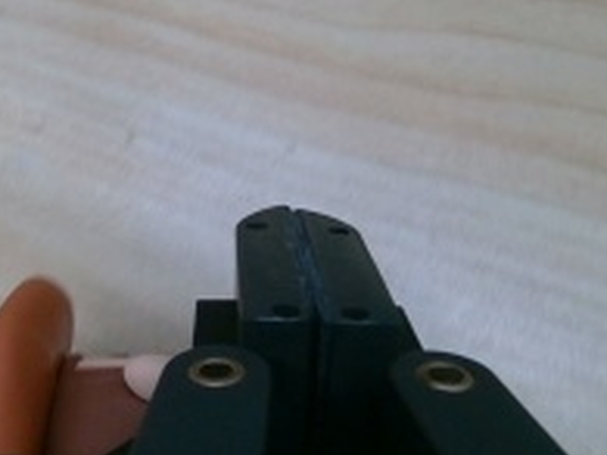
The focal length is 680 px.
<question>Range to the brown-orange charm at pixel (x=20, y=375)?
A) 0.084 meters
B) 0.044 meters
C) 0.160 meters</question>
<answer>A</answer>
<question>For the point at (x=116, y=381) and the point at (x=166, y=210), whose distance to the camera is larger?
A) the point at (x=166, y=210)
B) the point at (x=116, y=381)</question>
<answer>A</answer>
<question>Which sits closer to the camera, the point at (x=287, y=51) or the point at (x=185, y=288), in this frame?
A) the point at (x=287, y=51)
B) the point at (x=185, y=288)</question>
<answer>B</answer>
